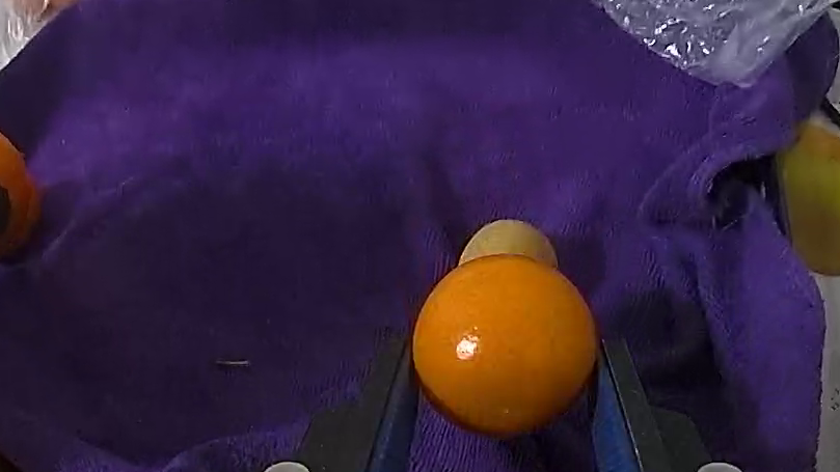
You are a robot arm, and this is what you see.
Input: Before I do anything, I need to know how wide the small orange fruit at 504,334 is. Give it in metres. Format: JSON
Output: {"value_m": 0.031}
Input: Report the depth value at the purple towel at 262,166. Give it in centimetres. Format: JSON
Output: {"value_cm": 21.3}
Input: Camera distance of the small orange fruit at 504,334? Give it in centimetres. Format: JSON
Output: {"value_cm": 10.5}
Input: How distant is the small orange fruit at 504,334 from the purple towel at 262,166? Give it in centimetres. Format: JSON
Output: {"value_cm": 14.1}
